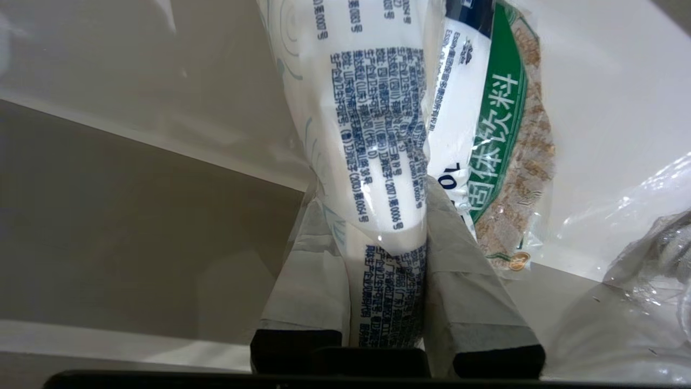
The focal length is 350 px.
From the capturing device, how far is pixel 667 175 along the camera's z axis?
15.98 inches

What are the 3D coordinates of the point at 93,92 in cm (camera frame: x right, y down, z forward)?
(-17.7, -7.5, 24.0)

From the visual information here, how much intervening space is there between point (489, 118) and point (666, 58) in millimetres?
251

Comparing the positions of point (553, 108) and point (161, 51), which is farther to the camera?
point (553, 108)

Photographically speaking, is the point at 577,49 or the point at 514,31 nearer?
the point at 514,31

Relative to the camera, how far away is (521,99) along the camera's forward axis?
0.210m

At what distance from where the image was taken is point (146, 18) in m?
0.219

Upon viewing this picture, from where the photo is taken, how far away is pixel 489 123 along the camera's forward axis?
0.206 m

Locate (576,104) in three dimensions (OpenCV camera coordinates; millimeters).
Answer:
(213, -89, 324)

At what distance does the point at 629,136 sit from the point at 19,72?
0.522 metres

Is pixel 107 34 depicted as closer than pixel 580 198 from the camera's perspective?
Yes

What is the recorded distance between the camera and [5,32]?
20.8 centimetres

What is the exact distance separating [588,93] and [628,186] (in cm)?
15.3

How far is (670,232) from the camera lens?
416mm

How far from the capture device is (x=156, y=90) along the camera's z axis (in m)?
0.250

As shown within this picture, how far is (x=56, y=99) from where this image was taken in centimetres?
23.8

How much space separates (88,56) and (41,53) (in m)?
0.026
